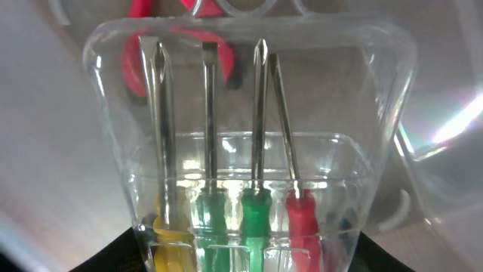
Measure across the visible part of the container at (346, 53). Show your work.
Physical size ≈ 20.5 cm
Edge pixels: (112, 147), (388, 142)
Size in the image = √((388 - 112)² + (147 - 142)²) = 276 px
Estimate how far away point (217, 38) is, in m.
0.149
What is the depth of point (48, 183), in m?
0.227
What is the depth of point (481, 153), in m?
0.155
